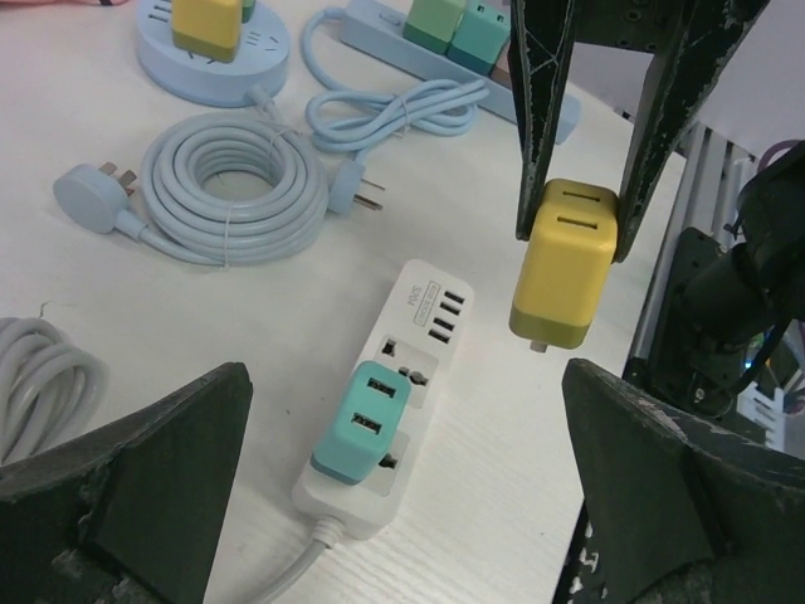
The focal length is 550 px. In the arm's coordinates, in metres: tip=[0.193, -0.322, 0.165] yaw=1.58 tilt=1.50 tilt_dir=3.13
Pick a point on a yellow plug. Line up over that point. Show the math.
Yellow plug: at (572, 233)
Going straight down, the gripper lands at: (329, 496)
Gap right in the image ≈ 0.044 m
Gap up in the image ≈ 0.040 m
Image right, in the arm's axes = (cos(yaw), sin(yaw)) = (cos(1.58), sin(1.58)) = (-0.009, 1.000)
Image up, in the arm's axes = (-sin(yaw), cos(yaw)) = (-1.000, -0.009)
Move = gap right × image right + gap up × image up = 0.044 × (-0.009, 1.000) + 0.040 × (-1.000, -0.009) = (-0.040, 0.044) m
Target = tip + move = (0.193, -0.322) + (-0.040, 0.044) = (0.153, -0.278) m
Distance to move = √((-0.040)² + 0.044²) = 0.059 m
Lined up before moving (within 0.02 m)? 0.059 ≥ 0.02, so no
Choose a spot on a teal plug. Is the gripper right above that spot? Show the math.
Teal plug: at (359, 437)
Going straight down, the gripper lands at: (329, 496)
Gap right in the image ≈ 0.003 m
Gap up in the image ≈ 0.011 m
Image right, in the arm's axes = (cos(yaw), sin(yaw)) = (cos(1.58), sin(1.58)) = (-0.009, 1.000)
Image up, in the arm's axes = (-sin(yaw), cos(yaw)) = (-1.000, -0.009)
Move = gap right × image right + gap up × image up = 0.003 × (-0.009, 1.000) + 0.011 × (-1.000, -0.009) = (-0.011, 0.003) m
Target = tip + move = (0.193, -0.322) + (-0.011, 0.003) = (0.182, -0.319) m
Distance to move = √((-0.011)² + 0.003²) = 0.011 m
Lined up (within 0.02 m)? 0.011 < 0.02, so yes
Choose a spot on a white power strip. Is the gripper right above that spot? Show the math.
White power strip: at (414, 339)
Going straight down, the gripper lands at: (329, 496)
Gap right in the image ≈ 0.041 m
Gap up in the image ≈ 0.090 m
Image right, in the arm's axes = (cos(yaw), sin(yaw)) = (cos(1.58), sin(1.58)) = (-0.009, 1.000)
Image up, in the arm's axes = (-sin(yaw), cos(yaw)) = (-1.000, -0.009)
Move = gap right × image right + gap up × image up = 0.041 × (-0.009, 1.000) + 0.090 × (-1.000, -0.009) = (-0.090, 0.040) m
Target = tip + move = (0.193, -0.322) + (-0.090, 0.040) = (0.103, -0.282) m
Distance to move = √((-0.090)² + 0.040²) = 0.098 m
Lined up (within 0.02 m)? 0.098 ≥ 0.02, so no
